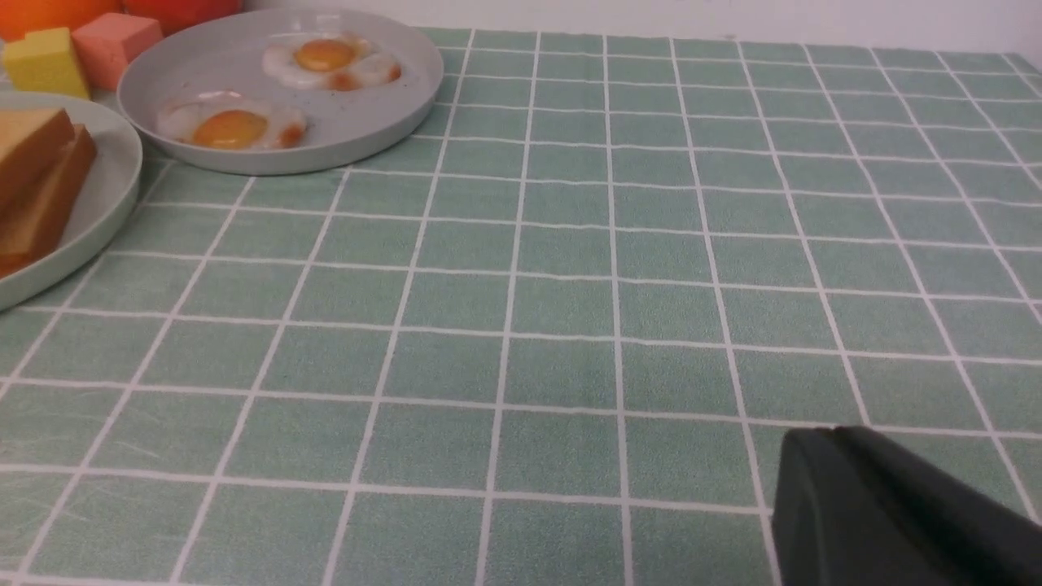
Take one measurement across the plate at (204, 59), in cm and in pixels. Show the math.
Actual span ≈ 18.0 cm
Edges: (117, 94), (437, 90)
Apparent span = sqrt((437 - 117)^2 + (94 - 90)^2) = 320 px
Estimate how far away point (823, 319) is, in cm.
32.8
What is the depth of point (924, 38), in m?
0.534
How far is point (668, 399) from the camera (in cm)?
29.3
